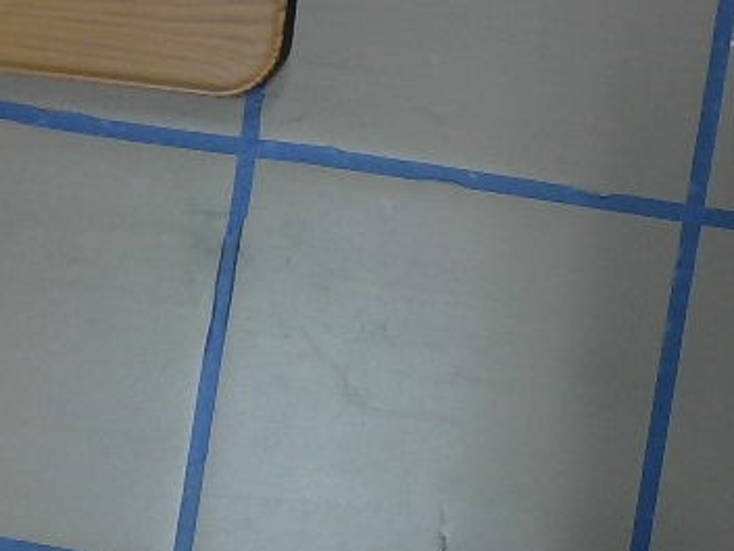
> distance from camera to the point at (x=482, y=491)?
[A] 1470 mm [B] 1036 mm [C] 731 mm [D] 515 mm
D
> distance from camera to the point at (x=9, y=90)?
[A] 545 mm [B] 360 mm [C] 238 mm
A
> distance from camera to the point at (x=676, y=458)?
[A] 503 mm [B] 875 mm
A
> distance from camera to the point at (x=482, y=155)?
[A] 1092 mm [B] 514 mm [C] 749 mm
B
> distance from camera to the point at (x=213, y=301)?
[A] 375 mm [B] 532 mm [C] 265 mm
B
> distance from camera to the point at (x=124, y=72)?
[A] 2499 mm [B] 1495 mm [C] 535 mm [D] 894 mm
C
